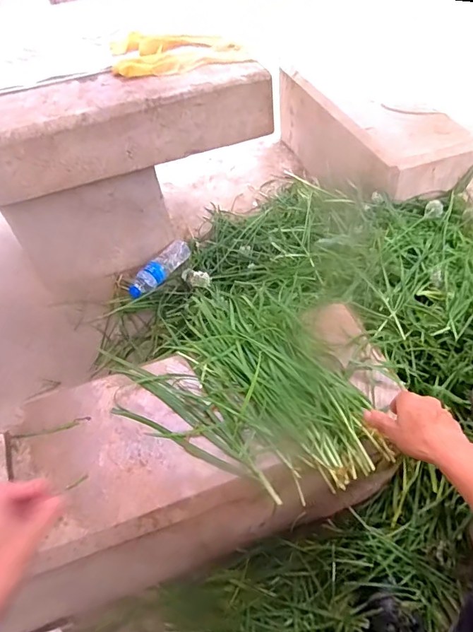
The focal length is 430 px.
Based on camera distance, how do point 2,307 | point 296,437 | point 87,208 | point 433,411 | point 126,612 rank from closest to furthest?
1. point 433,411
2. point 296,437
3. point 126,612
4. point 87,208
5. point 2,307

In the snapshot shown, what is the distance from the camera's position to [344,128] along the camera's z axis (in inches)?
49.07

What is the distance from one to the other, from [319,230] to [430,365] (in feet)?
1.657

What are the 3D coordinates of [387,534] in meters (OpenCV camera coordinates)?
(0.271, 0.393, 0.765)

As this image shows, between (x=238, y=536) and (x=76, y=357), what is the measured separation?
2.117 feet

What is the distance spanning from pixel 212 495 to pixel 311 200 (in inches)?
34.68

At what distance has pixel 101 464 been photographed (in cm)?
59.7

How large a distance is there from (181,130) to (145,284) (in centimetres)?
50.3

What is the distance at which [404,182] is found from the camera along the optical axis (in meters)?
1.107

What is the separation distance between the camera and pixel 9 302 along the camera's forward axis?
4.503 ft

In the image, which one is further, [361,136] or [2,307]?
[2,307]

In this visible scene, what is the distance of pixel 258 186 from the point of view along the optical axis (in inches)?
64.50

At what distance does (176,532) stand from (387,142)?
3.506 ft

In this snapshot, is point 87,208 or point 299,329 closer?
point 299,329

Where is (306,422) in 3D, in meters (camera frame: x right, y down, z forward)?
(0.095, 0.145, 0.579)

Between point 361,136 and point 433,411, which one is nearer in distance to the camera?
point 433,411

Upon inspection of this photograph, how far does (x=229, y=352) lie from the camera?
0.673 m

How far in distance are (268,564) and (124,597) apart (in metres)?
0.264

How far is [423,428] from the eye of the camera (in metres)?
0.440

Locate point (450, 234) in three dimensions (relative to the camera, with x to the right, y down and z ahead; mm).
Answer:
(522, -199, 1037)

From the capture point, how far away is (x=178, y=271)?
125.4 centimetres

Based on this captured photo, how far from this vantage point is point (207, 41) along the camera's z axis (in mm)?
923

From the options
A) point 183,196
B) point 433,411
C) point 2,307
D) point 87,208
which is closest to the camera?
point 433,411
